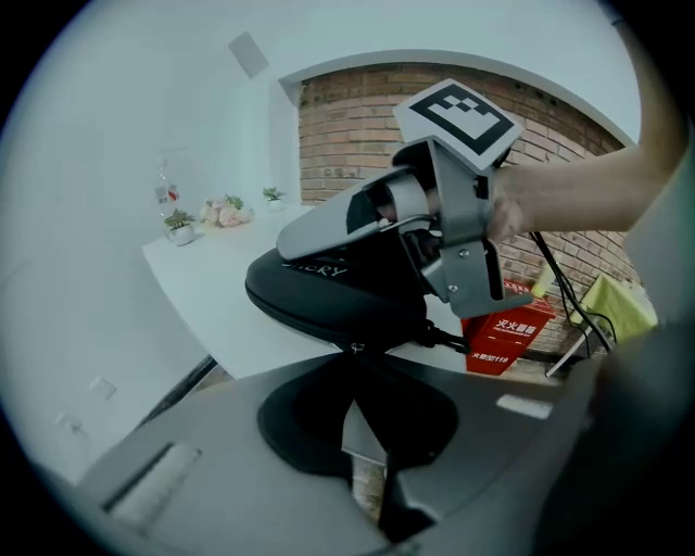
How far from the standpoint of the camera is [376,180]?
10.3 centimetres

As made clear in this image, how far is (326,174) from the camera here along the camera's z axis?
775mm

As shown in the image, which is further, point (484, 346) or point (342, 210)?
point (484, 346)

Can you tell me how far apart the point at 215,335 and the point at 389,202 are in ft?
0.597

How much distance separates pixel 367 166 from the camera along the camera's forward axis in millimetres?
683

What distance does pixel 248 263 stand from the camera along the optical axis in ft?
0.753

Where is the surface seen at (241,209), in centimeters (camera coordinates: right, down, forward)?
(-32.1, -19.3, 41.7)

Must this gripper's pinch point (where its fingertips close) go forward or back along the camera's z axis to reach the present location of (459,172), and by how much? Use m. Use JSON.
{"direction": "back", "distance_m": 0.026}

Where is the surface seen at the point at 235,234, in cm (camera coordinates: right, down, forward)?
(-28.2, -9.8, 35.0)

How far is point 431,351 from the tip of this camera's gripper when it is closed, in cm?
6.0

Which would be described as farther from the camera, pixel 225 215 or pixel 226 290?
pixel 225 215

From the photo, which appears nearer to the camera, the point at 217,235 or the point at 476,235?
the point at 476,235

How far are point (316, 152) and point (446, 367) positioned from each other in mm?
979

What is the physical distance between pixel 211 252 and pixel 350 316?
317mm

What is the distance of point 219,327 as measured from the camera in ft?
0.409

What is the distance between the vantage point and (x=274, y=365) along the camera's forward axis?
0.103 meters

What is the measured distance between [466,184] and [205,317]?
0.248 metres

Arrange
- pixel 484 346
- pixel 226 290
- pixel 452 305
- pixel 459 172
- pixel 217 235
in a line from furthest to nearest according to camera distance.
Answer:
pixel 484 346, pixel 217 235, pixel 226 290, pixel 452 305, pixel 459 172

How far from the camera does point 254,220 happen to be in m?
0.454

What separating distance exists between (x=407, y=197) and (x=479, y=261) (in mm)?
69

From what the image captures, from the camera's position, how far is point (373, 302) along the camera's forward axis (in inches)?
4.01

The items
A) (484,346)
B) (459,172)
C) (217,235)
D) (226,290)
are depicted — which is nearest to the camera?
(459,172)

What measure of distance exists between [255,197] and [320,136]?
0.465m

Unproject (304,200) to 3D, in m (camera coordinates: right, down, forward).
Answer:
(-0.264, -0.431, 0.897)

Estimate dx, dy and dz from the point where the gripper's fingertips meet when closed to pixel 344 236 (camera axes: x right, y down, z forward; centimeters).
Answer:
(-1.1, -7.9, 0.1)

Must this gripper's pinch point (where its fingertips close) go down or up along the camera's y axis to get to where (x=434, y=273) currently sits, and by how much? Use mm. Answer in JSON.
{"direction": "up", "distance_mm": 54}

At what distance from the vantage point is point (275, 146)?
632 mm
